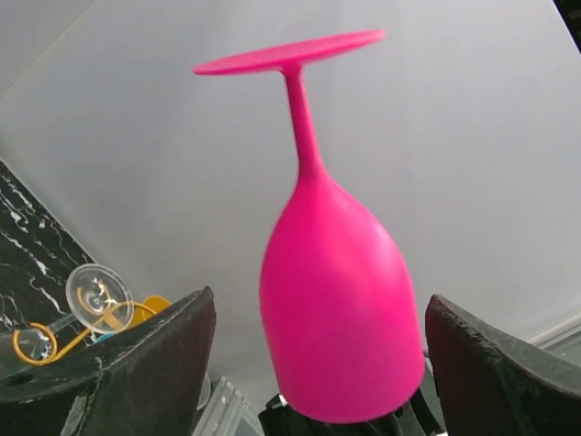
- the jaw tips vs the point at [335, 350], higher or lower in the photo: Higher.
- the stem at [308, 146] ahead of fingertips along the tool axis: 6.2 centimetres.
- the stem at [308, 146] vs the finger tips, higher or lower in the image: Higher.
